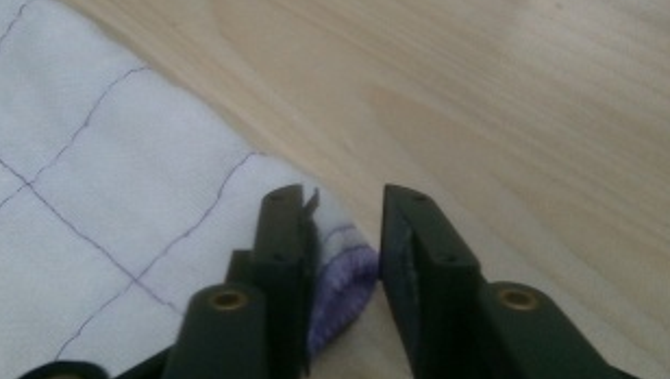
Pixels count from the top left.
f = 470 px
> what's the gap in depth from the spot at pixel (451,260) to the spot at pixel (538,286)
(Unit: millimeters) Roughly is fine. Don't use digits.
Forty-four millimetres.
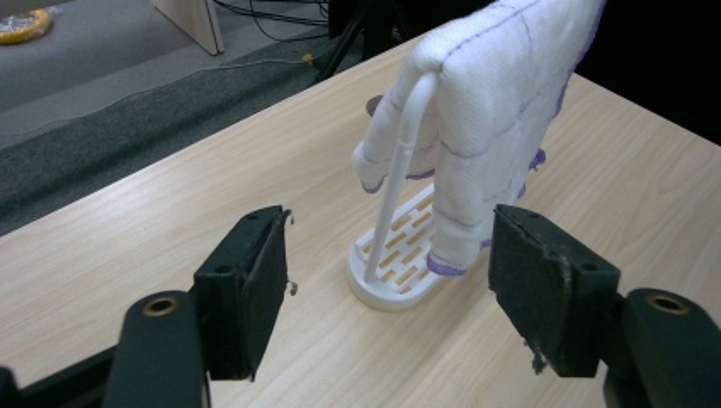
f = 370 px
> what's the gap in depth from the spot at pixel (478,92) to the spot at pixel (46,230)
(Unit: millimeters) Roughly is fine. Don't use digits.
One hundred fifty-seven millimetres.
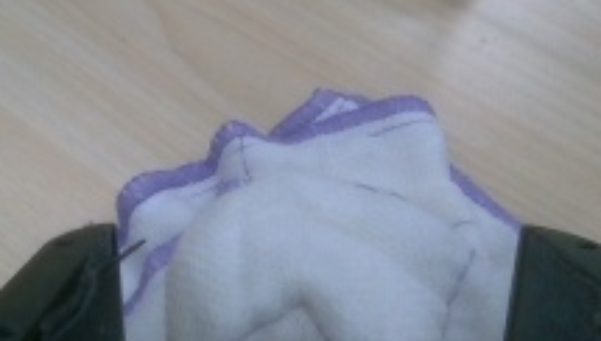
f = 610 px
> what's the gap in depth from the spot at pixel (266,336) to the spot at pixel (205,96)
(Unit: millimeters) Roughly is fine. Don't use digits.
Ninety-nine millimetres.
